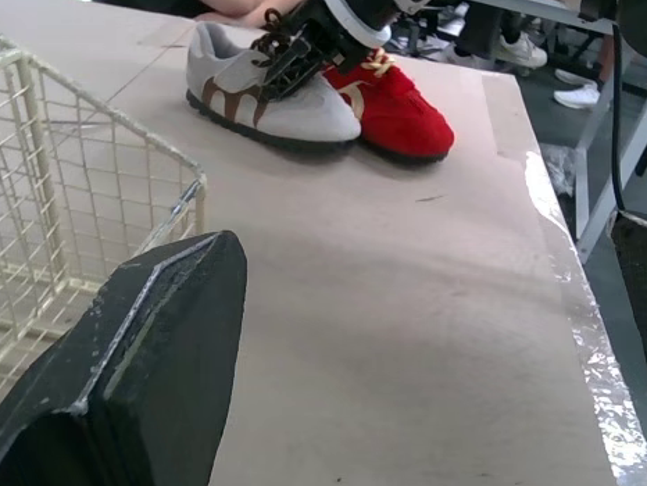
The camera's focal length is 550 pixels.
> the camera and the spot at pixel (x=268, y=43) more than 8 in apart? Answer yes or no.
yes
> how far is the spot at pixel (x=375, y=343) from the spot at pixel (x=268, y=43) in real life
My estimate is 9.5 in.
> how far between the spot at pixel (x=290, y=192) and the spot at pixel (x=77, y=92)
Best guess: 8.1 in.
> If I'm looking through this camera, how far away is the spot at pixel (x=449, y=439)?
The spot at pixel (x=449, y=439) sits about 9.8 in away.
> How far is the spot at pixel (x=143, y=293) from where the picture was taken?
Close to 2.8 in.
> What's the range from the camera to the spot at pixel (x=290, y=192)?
I'd estimate 15.5 in.
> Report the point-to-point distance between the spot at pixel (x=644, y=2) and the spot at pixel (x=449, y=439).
Estimated: 8.9 in.
